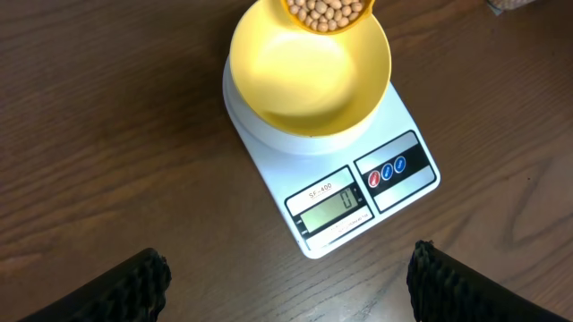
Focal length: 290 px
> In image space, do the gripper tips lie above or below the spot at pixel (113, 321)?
above
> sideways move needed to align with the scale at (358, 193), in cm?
6.4 cm right
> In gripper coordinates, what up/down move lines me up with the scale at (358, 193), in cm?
7.1 cm down
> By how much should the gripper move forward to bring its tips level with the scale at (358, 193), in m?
0.156 m
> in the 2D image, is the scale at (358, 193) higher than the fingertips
yes
